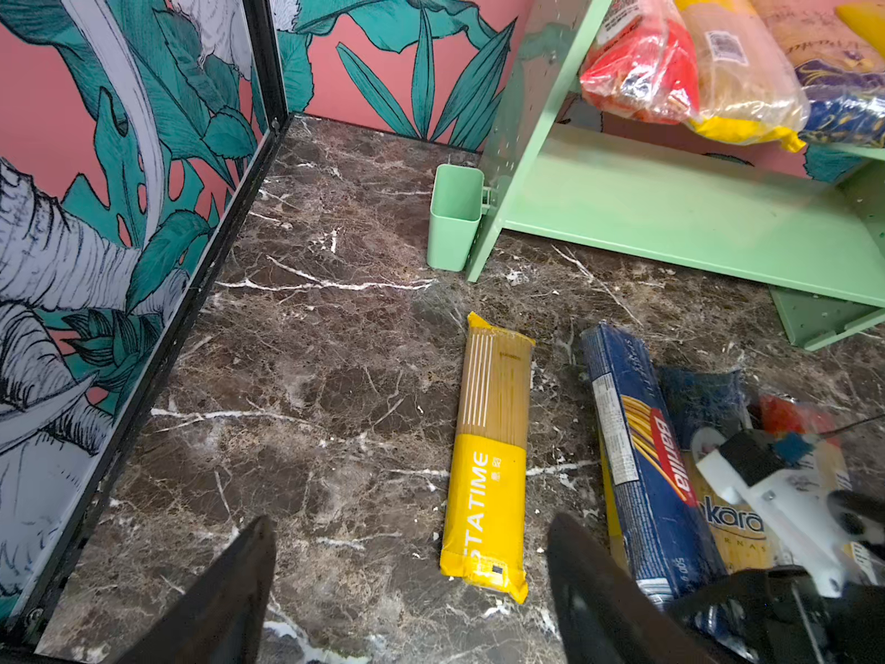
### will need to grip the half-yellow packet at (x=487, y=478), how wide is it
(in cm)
7.8

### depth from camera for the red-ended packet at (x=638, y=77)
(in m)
0.240

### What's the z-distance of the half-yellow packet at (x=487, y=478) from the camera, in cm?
38.1

